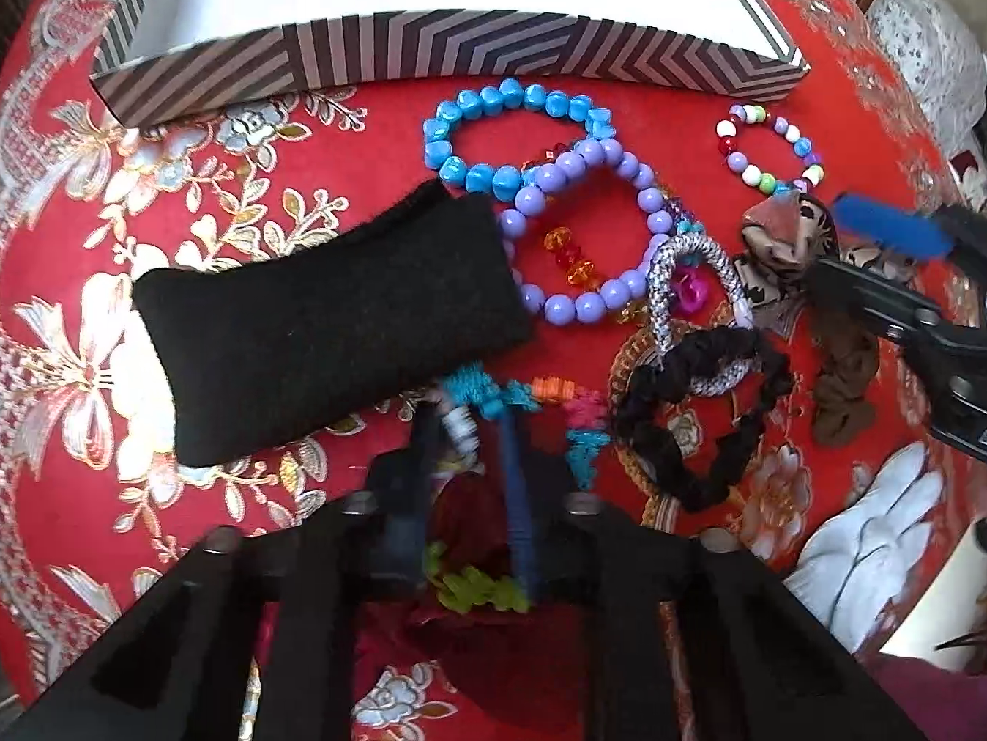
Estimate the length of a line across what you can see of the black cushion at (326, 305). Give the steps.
True span ≈ 4.3 cm
Opposite edges: (308, 248), (361, 410)
Span in the image = √((361 - 308)² + (410 - 248)²) = 170 px
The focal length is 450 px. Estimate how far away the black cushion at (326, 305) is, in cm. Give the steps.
Depth = focal length · true span / span in the image = 450 · 4.3 / 170 = 11.4 cm
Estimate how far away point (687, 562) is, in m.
0.065
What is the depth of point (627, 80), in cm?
17.2
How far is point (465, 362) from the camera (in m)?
0.122
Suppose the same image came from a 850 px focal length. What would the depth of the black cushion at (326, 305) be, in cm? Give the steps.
Depth = focal length · true span / span in the image = 850 · 4.3 / 170 = 21.5 cm
